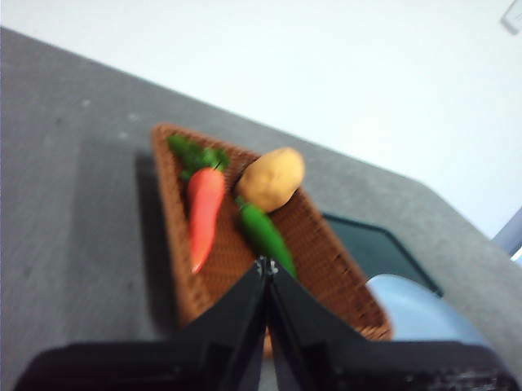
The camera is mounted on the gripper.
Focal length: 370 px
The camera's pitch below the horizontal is 25 degrees.
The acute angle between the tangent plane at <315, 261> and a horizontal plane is 64 degrees.
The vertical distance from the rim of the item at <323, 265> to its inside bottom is 53mm.
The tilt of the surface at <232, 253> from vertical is 89 degrees.
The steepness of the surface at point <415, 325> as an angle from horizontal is 3 degrees.
